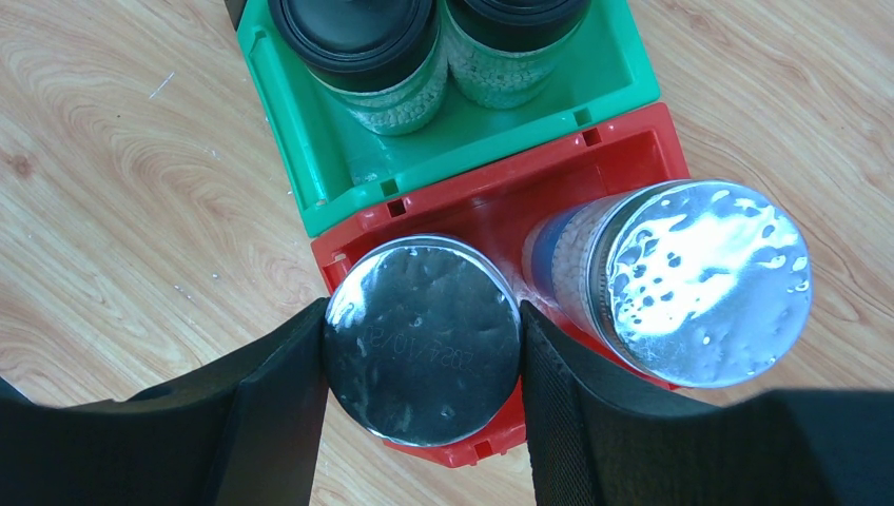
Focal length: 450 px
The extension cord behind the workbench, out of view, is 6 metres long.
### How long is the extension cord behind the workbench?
The extension cord is 6 metres long.

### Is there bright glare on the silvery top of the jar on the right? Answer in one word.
Yes

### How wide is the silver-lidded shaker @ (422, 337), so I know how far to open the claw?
I'd say 5.2 cm.

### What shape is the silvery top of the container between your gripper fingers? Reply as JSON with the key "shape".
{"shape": "round"}

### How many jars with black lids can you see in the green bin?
I can see two jars with black lids in the green bin.

